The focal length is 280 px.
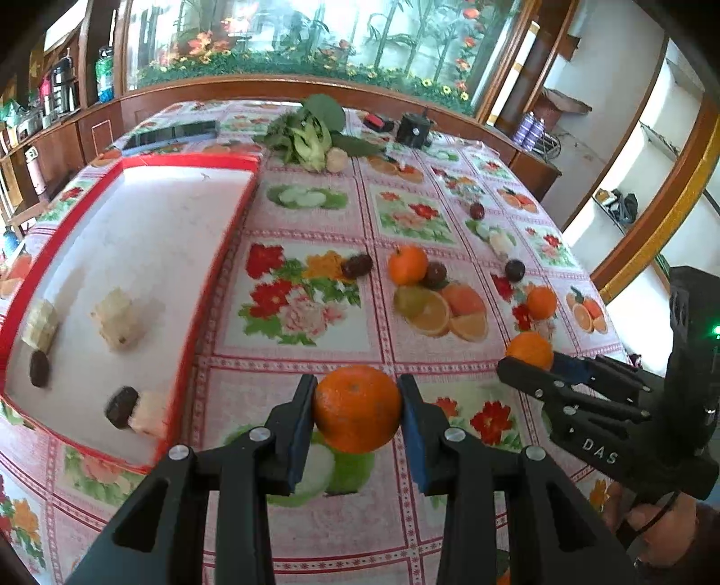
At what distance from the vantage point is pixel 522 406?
190mm

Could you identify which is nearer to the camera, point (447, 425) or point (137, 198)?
point (447, 425)

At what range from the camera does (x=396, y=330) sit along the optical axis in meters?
0.203

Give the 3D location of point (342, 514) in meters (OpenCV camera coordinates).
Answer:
(-0.008, 0.112, 0.122)

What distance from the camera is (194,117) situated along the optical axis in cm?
36.6

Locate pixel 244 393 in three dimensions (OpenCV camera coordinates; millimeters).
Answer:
(-67, 50, 150)

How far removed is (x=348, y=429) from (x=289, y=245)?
0.571ft

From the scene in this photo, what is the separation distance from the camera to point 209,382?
0.484 ft

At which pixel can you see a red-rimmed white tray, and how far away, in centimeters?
(161, 255), 18.6 centimeters

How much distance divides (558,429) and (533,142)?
158.0 cm

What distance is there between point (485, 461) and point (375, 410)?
4.4 cm

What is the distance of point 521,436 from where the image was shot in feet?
0.570

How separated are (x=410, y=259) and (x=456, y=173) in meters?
0.333

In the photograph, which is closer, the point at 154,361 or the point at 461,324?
the point at 154,361

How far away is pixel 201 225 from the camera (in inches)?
8.43

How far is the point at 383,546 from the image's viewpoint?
0.113 m

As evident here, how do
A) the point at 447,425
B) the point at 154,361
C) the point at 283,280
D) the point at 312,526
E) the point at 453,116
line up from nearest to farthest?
the point at 447,425 < the point at 312,526 < the point at 154,361 < the point at 283,280 < the point at 453,116

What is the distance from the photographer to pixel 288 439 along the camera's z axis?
0.076m
